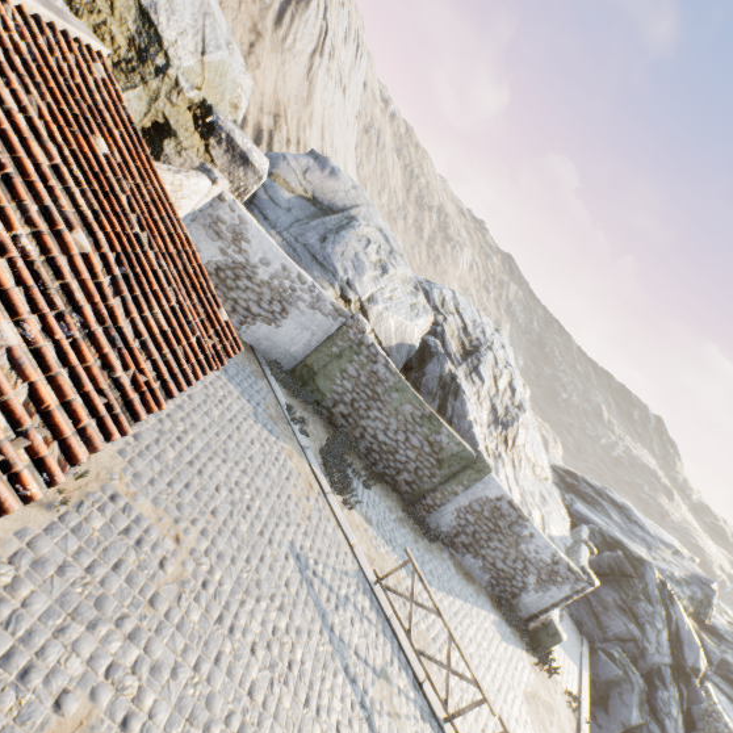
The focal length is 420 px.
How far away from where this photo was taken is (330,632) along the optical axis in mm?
8386

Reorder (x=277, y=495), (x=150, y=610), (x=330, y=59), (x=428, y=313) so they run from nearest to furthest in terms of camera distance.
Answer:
1. (x=150, y=610)
2. (x=277, y=495)
3. (x=428, y=313)
4. (x=330, y=59)

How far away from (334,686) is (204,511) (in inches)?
150

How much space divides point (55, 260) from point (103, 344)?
77cm

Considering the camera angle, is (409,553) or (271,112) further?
(271,112)

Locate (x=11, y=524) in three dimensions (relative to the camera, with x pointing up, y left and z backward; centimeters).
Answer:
(-196, 443, -521)

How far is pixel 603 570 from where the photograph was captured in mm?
23695

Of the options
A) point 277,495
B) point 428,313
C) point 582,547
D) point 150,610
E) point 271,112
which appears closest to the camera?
point 150,610

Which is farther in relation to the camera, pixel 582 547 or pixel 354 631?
pixel 582 547

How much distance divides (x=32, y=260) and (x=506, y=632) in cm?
1694

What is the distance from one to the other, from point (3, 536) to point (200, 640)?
299cm

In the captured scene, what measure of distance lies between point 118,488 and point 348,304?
9414 mm

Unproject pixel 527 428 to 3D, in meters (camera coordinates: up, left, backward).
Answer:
(-3.40, -8.91, -23.86)

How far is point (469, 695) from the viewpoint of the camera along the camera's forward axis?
35.3ft

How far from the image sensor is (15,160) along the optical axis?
330 centimetres

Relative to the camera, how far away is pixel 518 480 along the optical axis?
21.3m

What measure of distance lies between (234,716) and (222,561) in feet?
7.01

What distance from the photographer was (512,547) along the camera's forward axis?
1528cm

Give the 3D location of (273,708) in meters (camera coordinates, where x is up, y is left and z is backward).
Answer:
(-5.09, 1.40, -6.49)

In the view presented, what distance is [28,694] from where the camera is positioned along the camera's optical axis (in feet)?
14.5

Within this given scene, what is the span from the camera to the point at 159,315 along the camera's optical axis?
14.5 ft

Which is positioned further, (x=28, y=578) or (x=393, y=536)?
(x=393, y=536)

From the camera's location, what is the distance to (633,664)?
20.6 meters
